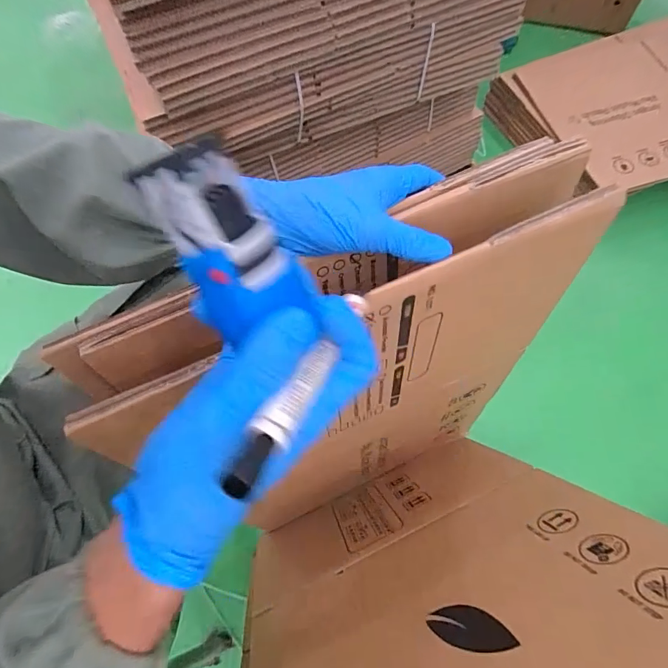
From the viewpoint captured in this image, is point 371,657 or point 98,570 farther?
point 371,657

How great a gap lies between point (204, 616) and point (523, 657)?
0.580m

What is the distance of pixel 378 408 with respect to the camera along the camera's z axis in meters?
0.461

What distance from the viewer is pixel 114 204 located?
0.845ft

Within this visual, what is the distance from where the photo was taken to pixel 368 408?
0.449 meters

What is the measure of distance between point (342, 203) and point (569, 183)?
21.4 centimetres

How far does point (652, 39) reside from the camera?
107.5 centimetres

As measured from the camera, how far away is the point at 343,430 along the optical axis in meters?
0.469

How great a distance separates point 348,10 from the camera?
0.540 meters

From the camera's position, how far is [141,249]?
0.281 meters

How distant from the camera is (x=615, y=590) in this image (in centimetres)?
35.4

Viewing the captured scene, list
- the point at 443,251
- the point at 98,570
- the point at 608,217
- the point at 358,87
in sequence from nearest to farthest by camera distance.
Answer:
the point at 98,570 → the point at 443,251 → the point at 608,217 → the point at 358,87

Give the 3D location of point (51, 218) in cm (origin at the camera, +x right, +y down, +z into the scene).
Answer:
(-17.2, -7.0, 25.5)

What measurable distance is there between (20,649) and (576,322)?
94.4cm

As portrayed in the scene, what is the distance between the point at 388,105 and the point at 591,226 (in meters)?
0.493

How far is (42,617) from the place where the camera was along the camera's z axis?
0.193m

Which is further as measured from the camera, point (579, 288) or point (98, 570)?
point (579, 288)

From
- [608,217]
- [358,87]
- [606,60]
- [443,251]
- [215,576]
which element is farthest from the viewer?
[606,60]

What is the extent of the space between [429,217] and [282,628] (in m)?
0.478

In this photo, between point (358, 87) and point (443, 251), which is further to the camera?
point (358, 87)

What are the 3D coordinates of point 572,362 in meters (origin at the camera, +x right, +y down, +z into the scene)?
(0.490, 0.058, 0.861)

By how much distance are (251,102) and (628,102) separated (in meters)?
0.949

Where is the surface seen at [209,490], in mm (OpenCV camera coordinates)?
(-53, 66, 178)
